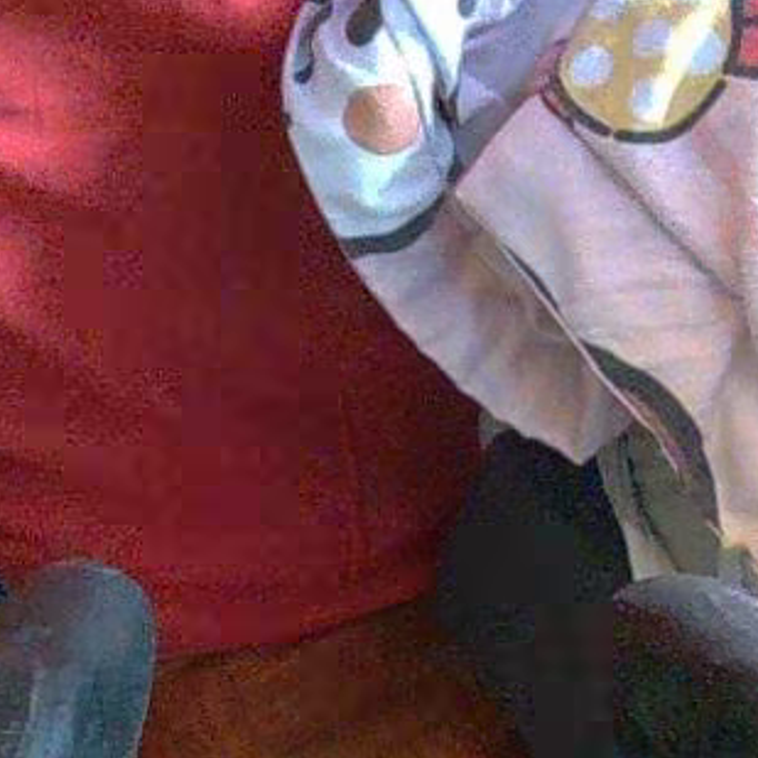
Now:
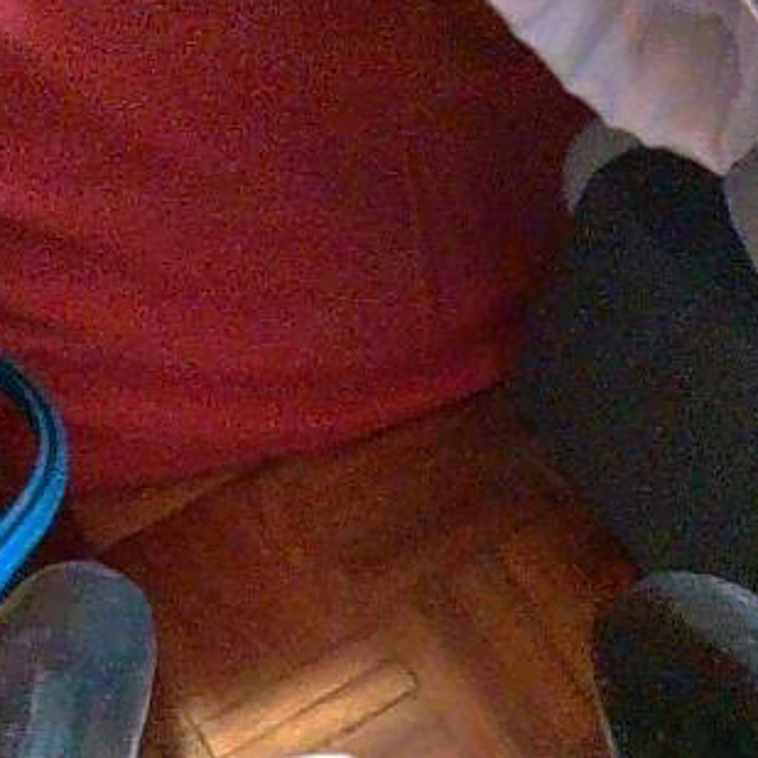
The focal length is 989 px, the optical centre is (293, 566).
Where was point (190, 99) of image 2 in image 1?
[158, 368]
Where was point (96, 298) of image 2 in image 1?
[66, 516]
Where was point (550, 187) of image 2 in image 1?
[464, 435]
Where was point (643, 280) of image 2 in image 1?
[534, 526]
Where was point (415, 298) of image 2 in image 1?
[346, 522]
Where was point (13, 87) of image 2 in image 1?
[13, 356]
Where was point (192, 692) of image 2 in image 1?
out of view
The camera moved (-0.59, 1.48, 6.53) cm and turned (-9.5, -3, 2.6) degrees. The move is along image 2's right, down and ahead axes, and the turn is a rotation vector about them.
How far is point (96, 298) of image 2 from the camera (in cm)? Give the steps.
Same point in image 1: (66, 516)
Lens distortion: small
Without the rotation = (66, 516) rotated by (9.5, 3, -2.6) degrees = (110, 360)
Shift in y = 360 - 298 = 62 px
Pixels from centre = 360 - 566 = -206 px
Depth = (focal length * move down - pixels from centre * move ahead) / shift = (989 * 1.48 - (-206) * 6.53) / 62 = (1463.72 - (-1345.18)) / 62 = 2808.9 / 62 = 45.3 cm
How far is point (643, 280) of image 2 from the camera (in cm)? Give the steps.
Same point in image 1: (534, 526)
Lens distortion: small
Without the rotation = (534, 526) rotated by (9.5, 3, -2.6) degrees = (590, 345)
Shift in y = 345 - 280 = 65 px
Pixels from centre = 345 - 566 = -221 px
Depth = (focal length * move down - pixels from centre * move ahead) / shift = (989 * 1.48 - (-221) * 6.53) / 65 = (1463.72 - (-1443.13)) / 65 = 2906.85 / 65 = 44.7 cm
